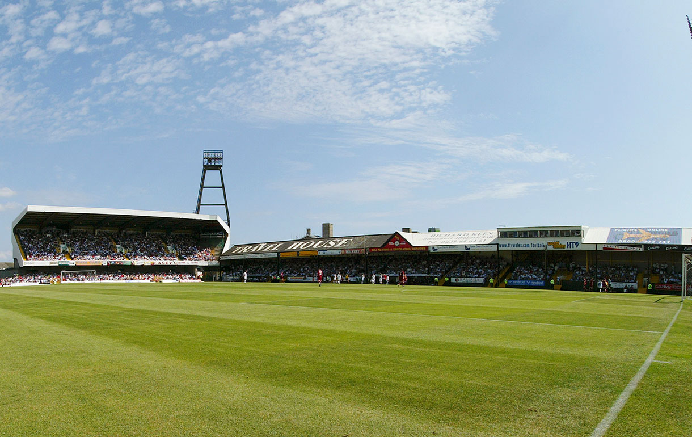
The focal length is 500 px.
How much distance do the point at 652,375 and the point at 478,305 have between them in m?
14.3

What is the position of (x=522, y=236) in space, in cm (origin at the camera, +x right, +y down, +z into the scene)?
(1702, 178, 4803)

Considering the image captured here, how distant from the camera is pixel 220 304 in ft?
73.7

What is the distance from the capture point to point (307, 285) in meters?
47.5

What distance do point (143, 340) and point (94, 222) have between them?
65132 millimetres

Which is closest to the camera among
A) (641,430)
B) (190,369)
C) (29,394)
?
(641,430)

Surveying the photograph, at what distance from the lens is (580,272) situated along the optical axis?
148 ft

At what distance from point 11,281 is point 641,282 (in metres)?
64.6

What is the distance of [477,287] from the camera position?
46.0 metres

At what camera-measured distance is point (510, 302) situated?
2436cm

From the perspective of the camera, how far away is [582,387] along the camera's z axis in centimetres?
713

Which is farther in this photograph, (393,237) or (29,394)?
(393,237)

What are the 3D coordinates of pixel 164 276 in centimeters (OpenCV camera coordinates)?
(-2534, 805, 6950)

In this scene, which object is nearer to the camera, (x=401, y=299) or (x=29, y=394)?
(x=29, y=394)

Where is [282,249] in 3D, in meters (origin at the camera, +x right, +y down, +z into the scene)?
(-8.37, 4.09, 65.75)

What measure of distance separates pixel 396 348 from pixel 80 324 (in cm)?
1035

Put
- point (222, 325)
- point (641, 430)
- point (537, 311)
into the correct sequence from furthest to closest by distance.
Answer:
1. point (537, 311)
2. point (222, 325)
3. point (641, 430)

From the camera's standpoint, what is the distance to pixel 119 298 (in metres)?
27.1

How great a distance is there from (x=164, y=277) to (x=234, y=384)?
65762mm

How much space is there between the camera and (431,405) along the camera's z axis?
6.26 metres

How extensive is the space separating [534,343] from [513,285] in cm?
3780

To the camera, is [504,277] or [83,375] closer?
[83,375]

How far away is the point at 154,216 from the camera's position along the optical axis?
219ft
